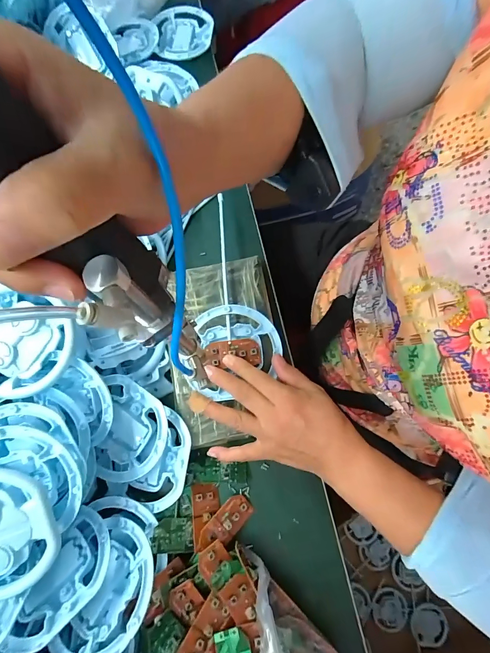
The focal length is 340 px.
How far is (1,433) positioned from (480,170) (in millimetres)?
386

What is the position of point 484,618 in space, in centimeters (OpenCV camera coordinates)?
(17.7, 21.6, 24.8)

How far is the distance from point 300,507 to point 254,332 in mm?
191

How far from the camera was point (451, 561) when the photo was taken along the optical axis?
0.854ft

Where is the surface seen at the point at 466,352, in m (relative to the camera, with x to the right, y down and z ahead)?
(0.130, 0.015, 0.197)

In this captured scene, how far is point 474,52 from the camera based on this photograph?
0.19 meters

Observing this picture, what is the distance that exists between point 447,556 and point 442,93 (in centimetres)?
33.5

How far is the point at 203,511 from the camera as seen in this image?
0.35 m

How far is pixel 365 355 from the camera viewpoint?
34.2cm

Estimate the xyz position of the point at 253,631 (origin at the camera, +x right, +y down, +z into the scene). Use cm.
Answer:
(0.7, 26.7, 29.4)

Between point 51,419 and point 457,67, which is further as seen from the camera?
point 51,419

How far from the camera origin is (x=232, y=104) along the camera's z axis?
0.620 feet

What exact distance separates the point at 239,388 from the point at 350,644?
0.887ft

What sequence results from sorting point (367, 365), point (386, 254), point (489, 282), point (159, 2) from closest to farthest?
point (489, 282) → point (386, 254) → point (367, 365) → point (159, 2)

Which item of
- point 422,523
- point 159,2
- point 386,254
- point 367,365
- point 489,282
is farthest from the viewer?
point 159,2

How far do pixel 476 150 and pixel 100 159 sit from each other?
0.638 ft

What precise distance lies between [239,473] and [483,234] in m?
0.30

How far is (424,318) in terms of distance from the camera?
0.714ft

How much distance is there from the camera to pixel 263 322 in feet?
1.20

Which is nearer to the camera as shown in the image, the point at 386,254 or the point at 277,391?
the point at 386,254

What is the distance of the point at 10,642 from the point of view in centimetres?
26.0

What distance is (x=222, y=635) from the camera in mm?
291
